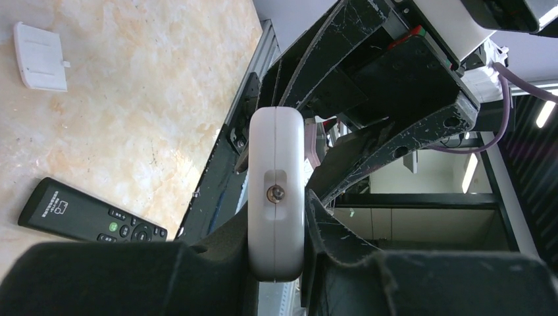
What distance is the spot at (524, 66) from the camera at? 74.8 centimeters
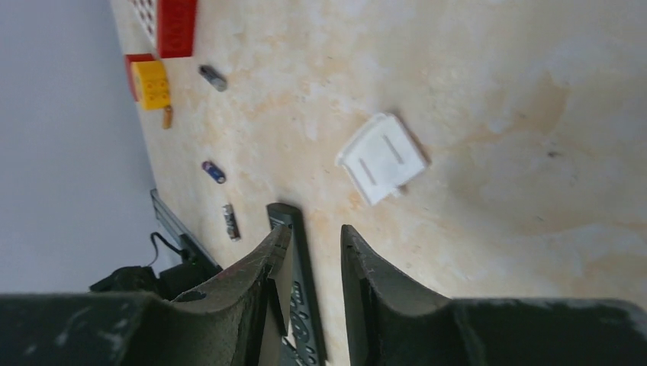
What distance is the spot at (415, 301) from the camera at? 6.8 centimeters
